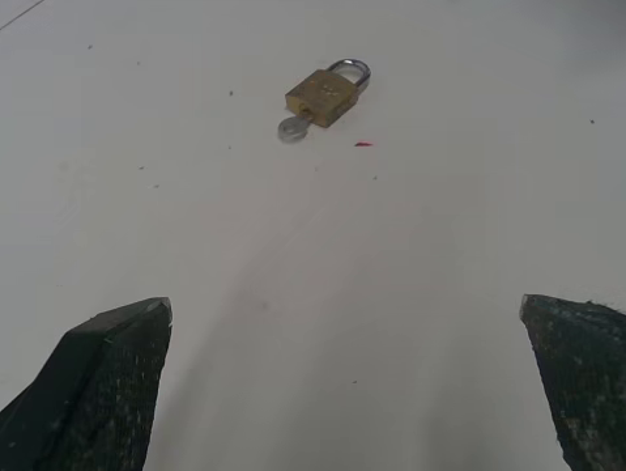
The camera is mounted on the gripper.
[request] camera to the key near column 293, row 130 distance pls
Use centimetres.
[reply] 21.8
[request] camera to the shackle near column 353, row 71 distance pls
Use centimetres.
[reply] 23.8
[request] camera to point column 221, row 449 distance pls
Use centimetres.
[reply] 13.7
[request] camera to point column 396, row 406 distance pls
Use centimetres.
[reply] 14.3
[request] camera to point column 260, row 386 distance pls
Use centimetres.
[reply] 14.9
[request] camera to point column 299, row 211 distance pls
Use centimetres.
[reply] 19.1
